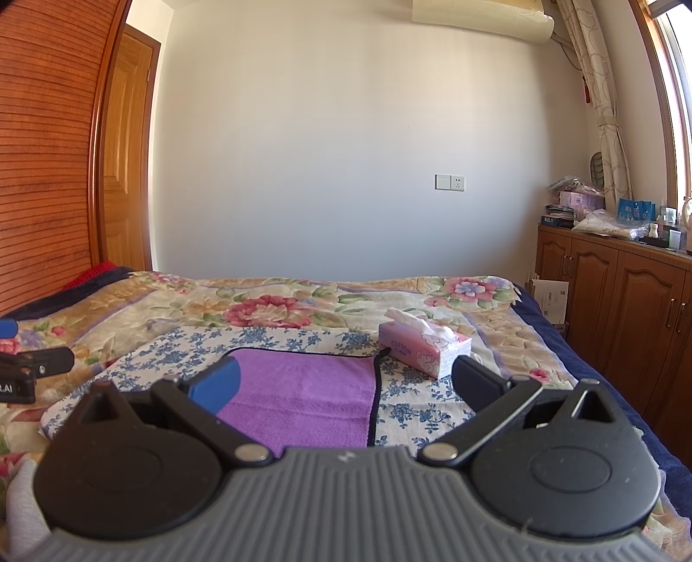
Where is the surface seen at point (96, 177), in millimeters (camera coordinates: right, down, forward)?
(-917, -387, 852)

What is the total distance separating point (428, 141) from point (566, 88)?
3.626ft

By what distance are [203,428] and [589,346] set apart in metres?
1.576

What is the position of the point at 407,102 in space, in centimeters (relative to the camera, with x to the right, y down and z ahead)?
(34.1, -103.5, 160.5)

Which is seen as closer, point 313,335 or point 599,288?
point 313,335

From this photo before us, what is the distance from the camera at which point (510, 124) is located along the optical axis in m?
1.563

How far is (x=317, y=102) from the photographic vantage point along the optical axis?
1647 mm

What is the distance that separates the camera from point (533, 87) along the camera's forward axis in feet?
4.834

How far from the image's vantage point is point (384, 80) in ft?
5.188

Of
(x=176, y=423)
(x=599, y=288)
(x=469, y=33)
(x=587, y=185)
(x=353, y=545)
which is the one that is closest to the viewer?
(x=353, y=545)

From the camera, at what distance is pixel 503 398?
2.94 inches

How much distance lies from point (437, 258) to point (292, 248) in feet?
2.783

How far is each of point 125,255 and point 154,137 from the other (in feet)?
2.761

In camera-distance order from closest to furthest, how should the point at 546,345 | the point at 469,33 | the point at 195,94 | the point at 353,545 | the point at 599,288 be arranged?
the point at 353,545
the point at 546,345
the point at 599,288
the point at 469,33
the point at 195,94

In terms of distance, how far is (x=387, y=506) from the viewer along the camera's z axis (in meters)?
0.042

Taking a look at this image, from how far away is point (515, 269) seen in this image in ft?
5.787

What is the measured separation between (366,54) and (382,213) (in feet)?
3.261

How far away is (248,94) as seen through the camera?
65.18 inches

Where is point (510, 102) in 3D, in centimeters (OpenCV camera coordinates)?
(98.8, -109.4, 152.6)

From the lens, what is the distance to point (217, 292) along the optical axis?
1026mm

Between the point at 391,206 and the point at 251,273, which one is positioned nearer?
the point at 391,206

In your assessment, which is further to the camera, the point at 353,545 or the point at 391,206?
the point at 391,206

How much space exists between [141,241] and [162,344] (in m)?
1.610
